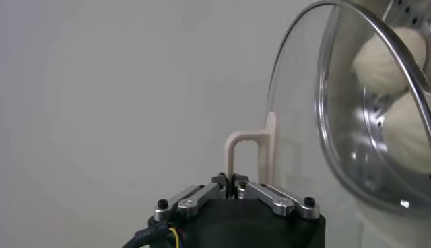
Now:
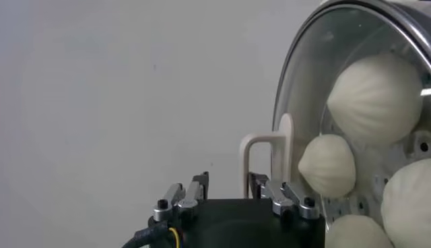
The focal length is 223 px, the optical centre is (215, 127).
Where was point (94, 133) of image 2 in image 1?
[125, 51]
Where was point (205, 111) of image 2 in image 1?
[240, 38]
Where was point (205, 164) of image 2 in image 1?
[234, 92]
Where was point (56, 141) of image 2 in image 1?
[85, 55]
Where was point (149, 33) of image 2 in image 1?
out of view
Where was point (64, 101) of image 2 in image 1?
[97, 15]
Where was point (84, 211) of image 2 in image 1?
[108, 128]
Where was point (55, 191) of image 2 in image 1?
[81, 106]
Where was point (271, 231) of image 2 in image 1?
on the gripper
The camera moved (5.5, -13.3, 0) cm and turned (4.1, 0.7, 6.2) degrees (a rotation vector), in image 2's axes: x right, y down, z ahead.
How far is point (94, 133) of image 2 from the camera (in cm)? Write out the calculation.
Match in image 1: (125, 51)
Lens distortion: small
Corrected for the turn = (125, 51) rotated by (-4.1, -0.7, -6.2) degrees = (117, 78)
Disparity in y = 78 - 133 = -55 px
Pixels from centre = 78 - 127 = -49 px
Depth = (focal length * move down - pixels from centre * move ahead) / disparity = (223 * (-13.3) - (-49) * 0) / (-55) = (-2965.9 - 0) / (-55) = -2965.9 / (-55) = 53.9 cm
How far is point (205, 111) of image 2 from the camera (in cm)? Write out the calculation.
Match in image 1: (240, 38)
Lens distortion: small
Corrected for the turn = (240, 38) rotated by (-4.1, -0.7, -6.2) degrees = (228, 54)
Disparity in y = 54 - 111 = -57 px
Pixels from centre = 54 - 127 = -73 px
Depth = (focal length * move down - pixels from centre * move ahead) / disparity = (223 * (-13.3) - (-73) * 0) / (-57) = (-2965.9 - 0) / (-57) = -2965.9 / (-57) = 52.0 cm
